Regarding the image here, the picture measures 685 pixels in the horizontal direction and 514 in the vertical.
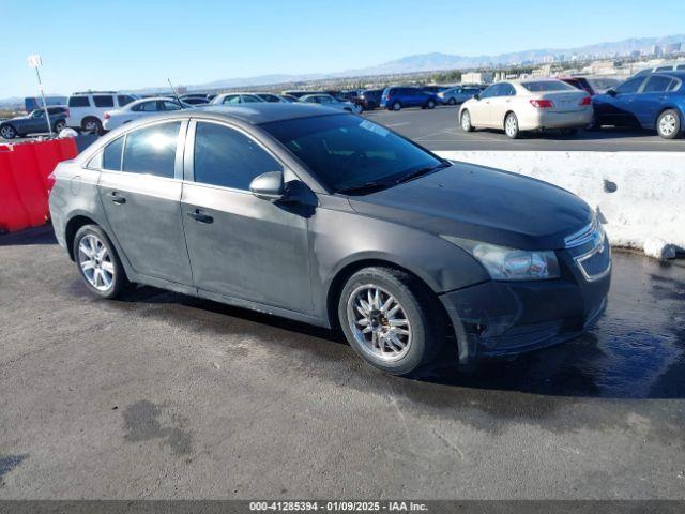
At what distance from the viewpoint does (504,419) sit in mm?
3293

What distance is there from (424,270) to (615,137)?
44.2ft

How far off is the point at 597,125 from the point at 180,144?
14.6 meters

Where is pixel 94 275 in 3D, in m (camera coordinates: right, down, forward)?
(-2.30, 0.17, 5.50)

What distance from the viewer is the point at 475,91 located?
1647 inches

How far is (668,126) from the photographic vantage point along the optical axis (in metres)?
13.8

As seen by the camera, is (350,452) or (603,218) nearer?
(350,452)

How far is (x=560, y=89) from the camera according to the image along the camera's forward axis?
15.1 m

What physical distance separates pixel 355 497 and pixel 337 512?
12 centimetres

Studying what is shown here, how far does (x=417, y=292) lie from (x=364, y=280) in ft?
1.18

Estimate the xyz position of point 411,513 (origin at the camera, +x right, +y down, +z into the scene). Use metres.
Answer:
(0.31, 1.14, 2.64)

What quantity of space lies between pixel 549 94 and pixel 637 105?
7.18 feet

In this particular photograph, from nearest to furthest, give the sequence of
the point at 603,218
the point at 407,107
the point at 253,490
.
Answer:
1. the point at 253,490
2. the point at 603,218
3. the point at 407,107

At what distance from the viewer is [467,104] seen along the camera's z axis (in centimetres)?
1786

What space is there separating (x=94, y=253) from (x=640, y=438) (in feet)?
15.0

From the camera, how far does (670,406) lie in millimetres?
3312

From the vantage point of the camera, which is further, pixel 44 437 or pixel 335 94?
pixel 335 94

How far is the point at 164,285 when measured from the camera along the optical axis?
488 cm

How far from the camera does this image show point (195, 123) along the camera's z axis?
455 cm

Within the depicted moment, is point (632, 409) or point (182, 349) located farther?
point (182, 349)

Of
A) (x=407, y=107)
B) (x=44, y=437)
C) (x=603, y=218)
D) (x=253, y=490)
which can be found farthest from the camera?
(x=407, y=107)

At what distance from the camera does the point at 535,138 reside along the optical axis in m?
15.6

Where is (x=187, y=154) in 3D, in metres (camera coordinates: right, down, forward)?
(-1.18, -0.78, 4.53)
